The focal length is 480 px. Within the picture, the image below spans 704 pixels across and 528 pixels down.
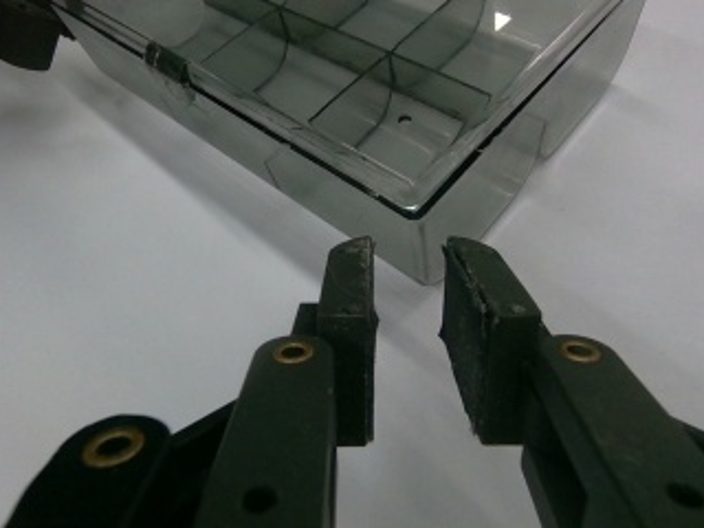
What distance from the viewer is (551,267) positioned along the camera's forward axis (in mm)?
141

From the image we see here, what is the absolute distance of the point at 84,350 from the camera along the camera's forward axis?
159mm

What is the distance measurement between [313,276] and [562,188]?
0.287 ft

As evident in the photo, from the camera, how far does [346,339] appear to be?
0.074 meters

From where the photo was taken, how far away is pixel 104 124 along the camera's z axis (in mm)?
217

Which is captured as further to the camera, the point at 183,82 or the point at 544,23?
the point at 544,23

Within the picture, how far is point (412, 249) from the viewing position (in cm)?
11.6

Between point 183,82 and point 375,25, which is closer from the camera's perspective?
point 183,82

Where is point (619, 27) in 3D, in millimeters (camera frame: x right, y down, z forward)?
(82, -73, 141)

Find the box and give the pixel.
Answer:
(357,89)

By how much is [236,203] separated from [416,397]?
0.319 ft

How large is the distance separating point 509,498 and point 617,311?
0.196 ft

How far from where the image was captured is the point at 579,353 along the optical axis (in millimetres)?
69

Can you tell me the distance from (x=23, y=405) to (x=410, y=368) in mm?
120

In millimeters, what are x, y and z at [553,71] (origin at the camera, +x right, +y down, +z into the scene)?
(52, -50, 120)

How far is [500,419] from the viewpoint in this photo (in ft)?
0.254

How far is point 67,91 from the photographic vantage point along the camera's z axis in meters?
0.235

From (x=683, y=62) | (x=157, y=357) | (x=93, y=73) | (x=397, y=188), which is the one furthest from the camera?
(x=93, y=73)
